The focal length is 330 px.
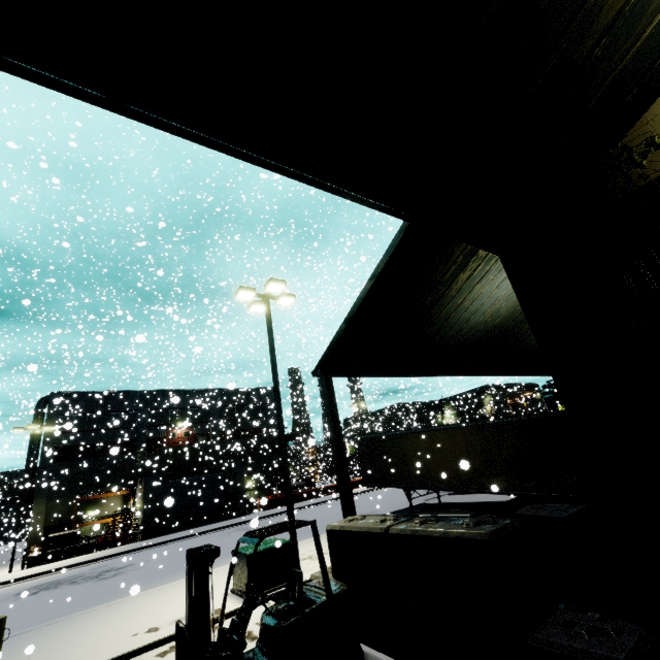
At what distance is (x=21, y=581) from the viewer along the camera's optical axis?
19859mm

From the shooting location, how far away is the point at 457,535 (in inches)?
177

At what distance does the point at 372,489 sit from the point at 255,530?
110 feet

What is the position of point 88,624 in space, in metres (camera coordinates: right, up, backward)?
(-6.73, -8.20, -9.19)

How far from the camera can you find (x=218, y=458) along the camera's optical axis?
40.1 meters

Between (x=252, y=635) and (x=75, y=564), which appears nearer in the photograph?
(x=252, y=635)

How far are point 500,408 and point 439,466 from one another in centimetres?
7482

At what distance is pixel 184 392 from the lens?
41.3m

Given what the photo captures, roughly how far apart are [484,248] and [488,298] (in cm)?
585

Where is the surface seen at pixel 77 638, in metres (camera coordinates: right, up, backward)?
(-6.31, -7.73, -8.26)

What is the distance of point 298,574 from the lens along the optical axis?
5.34 m

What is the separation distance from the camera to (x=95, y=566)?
20516mm

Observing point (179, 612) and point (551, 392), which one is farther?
point (551, 392)

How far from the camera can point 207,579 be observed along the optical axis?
462 cm

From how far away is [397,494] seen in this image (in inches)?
1122

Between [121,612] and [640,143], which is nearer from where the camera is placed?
[640,143]

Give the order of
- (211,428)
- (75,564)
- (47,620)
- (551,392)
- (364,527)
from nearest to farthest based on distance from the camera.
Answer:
1. (364,527)
2. (47,620)
3. (75,564)
4. (211,428)
5. (551,392)

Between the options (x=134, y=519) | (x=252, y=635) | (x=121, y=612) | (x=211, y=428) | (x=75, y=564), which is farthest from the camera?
(x=211, y=428)

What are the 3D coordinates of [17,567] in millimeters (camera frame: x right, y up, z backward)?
(-23785, -18064, -25078)

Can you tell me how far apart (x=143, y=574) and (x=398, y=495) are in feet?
62.4

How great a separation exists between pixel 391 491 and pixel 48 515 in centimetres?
3203

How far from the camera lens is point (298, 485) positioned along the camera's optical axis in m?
48.2

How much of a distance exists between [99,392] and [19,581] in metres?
19.8
